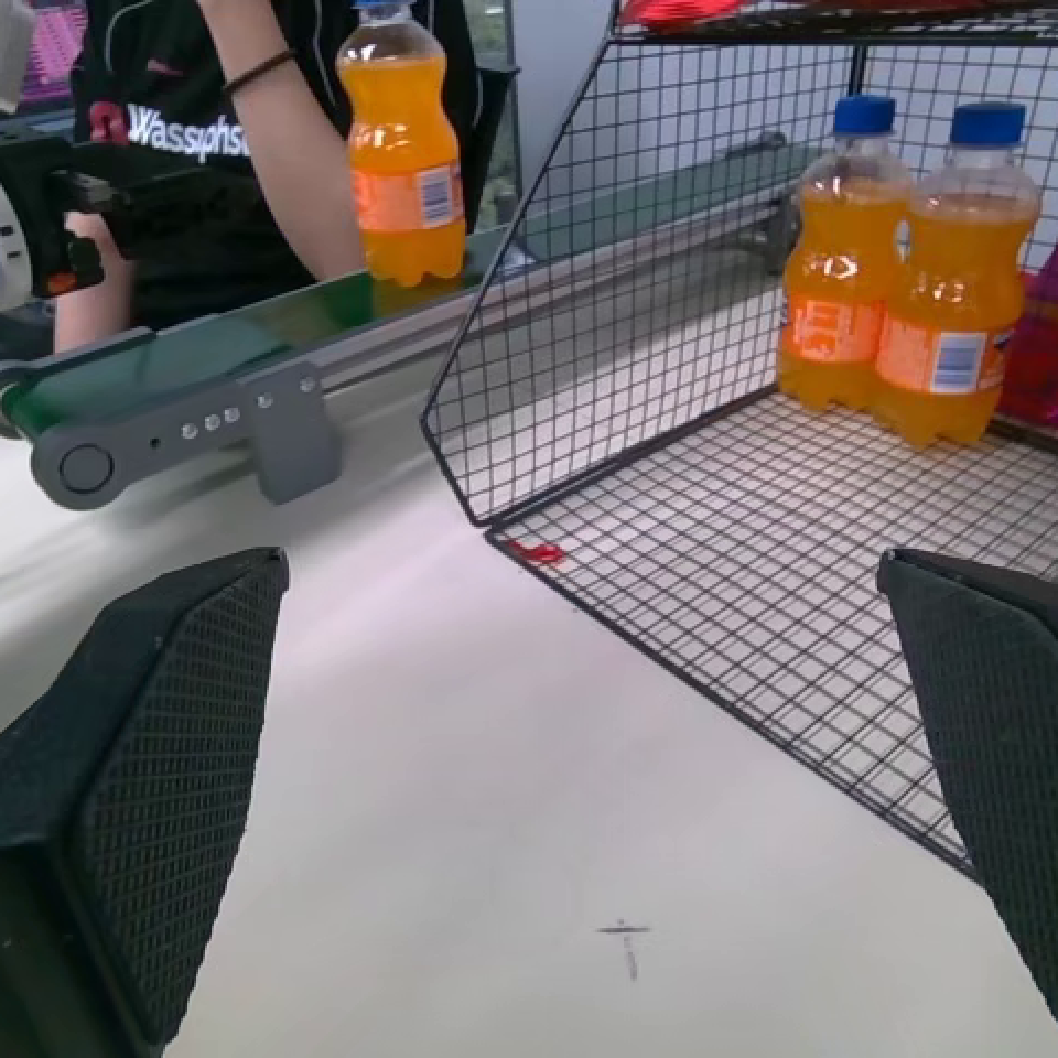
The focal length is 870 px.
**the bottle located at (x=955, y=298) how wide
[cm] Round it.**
about 5 centimetres

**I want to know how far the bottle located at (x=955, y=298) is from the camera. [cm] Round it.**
about 40 centimetres

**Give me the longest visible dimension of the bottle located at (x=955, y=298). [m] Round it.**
about 0.16 metres

